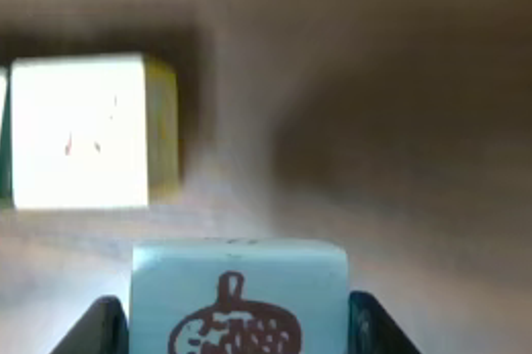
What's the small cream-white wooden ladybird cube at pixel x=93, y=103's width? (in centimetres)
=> 3.8 cm
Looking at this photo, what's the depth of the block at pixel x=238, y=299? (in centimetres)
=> 8.4 cm
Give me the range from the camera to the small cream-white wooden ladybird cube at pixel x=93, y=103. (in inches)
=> 5.6 in
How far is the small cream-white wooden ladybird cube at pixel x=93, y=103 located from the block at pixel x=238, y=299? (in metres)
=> 0.069 m
